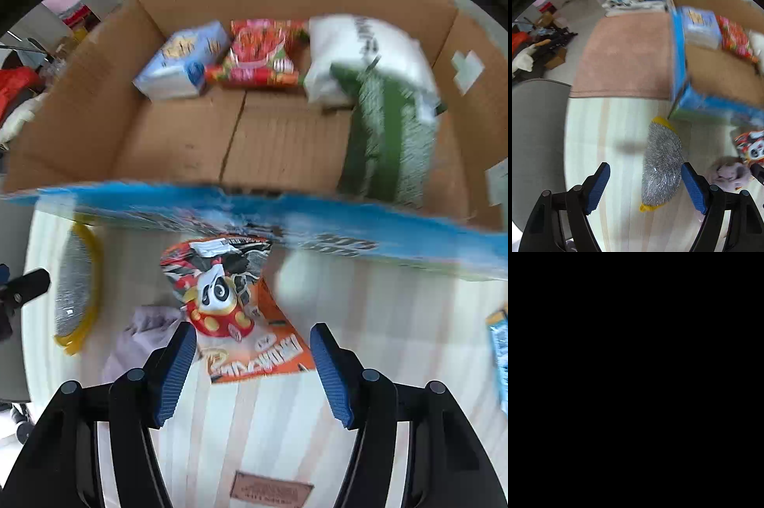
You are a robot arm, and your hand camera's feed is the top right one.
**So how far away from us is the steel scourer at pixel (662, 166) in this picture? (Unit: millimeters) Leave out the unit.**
124

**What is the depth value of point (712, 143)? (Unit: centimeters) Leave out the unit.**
14.8

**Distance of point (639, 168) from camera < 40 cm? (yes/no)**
yes

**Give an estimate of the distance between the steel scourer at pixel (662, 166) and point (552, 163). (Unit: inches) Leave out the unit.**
8.1

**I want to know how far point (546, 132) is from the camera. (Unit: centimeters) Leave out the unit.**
17.3

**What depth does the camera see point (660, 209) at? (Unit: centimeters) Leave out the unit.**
15.2

